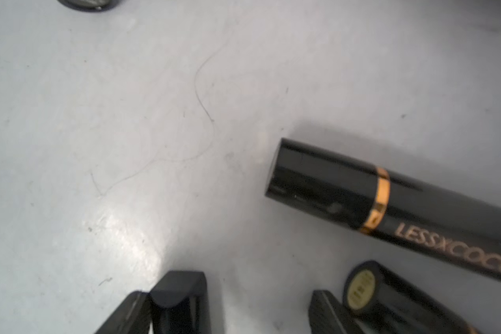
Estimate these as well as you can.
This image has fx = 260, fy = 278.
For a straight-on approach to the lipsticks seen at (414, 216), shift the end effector 2 inches to the right and 2 inches up.
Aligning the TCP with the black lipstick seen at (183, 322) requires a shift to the left.
